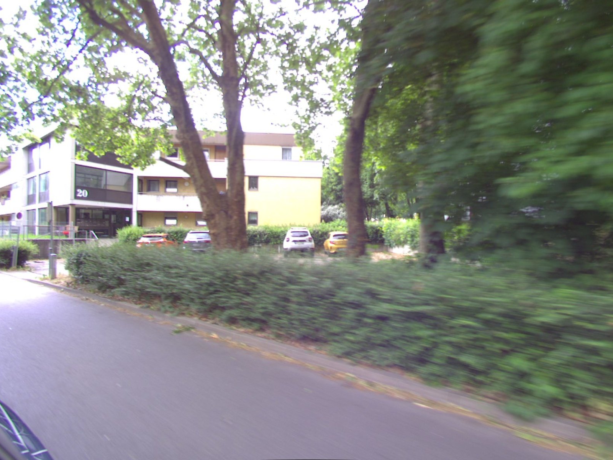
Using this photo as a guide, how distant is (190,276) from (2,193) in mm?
52426

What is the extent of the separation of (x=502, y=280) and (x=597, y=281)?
1191 millimetres

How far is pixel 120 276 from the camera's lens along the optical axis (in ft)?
26.0

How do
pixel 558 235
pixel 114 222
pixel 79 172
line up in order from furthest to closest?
pixel 114 222 → pixel 79 172 → pixel 558 235

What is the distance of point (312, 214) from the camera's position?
30301 mm

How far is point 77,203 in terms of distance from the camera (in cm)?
2695

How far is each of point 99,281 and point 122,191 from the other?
1015 inches

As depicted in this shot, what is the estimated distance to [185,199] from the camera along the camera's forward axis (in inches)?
1224

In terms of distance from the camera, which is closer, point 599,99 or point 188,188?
point 599,99

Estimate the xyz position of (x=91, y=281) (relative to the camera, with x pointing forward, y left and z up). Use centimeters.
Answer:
(1039, 579, -135)

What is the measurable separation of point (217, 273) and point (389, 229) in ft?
69.2

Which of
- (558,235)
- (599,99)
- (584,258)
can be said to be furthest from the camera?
(558,235)

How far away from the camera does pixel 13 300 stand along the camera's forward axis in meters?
8.93

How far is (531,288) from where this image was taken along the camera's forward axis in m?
3.35

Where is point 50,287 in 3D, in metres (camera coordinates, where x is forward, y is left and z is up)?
(10.85, 7.19, -1.58)

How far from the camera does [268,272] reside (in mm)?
5206

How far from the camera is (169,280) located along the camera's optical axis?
6444mm

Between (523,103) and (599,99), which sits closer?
(599,99)

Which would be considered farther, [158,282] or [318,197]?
[318,197]

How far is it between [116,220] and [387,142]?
1225 inches

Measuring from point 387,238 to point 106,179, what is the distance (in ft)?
78.8

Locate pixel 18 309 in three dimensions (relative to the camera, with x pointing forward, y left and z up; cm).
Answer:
(782, 582, -156)

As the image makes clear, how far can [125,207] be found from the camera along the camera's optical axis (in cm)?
3025
